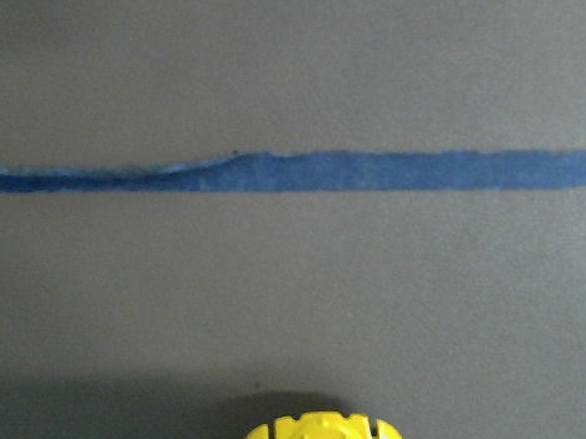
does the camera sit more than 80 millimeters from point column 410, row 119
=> yes
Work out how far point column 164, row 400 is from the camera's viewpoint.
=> 148 millimeters
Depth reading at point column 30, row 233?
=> 137 millimeters
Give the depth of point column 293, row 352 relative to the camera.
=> 150 millimeters
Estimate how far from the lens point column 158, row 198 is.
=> 140 millimeters
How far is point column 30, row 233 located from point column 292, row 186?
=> 64 millimeters
